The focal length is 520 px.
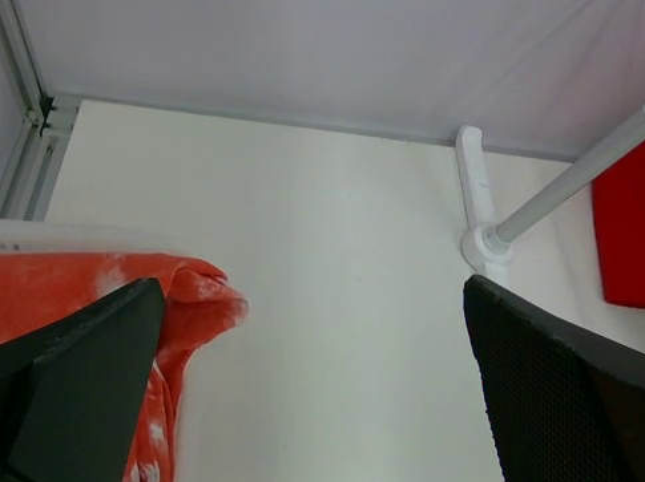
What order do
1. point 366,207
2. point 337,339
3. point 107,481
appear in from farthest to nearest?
point 366,207 → point 337,339 → point 107,481

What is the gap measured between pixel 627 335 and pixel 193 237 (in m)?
0.522

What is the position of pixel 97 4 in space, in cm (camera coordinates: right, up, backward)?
(-24.3, 25.6, -54.1)

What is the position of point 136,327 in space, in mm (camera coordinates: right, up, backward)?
(-46, -21, -128)

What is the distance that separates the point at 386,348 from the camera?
558 mm

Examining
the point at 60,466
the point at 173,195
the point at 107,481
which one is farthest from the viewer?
the point at 173,195

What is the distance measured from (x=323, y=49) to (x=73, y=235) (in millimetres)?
350

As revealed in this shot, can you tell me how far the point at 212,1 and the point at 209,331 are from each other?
0.360 metres

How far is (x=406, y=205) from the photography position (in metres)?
0.661

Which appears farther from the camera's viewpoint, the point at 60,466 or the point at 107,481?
the point at 107,481

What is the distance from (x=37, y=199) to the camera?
0.575 m

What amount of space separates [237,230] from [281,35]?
9.03 inches

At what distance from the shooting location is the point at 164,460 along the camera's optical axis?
1.151 feet

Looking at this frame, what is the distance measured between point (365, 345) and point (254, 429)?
142 mm

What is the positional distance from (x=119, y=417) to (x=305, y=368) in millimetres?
420

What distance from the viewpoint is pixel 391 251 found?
0.621m

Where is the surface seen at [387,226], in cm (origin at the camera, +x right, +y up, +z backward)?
(7.9, 1.8, -63.8)

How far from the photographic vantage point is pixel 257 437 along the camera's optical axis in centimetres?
48.6

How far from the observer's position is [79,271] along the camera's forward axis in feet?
1.251

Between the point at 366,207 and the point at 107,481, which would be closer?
the point at 107,481

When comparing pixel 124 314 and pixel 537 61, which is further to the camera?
pixel 537 61

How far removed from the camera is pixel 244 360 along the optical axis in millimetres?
519

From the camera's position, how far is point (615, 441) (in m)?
0.076
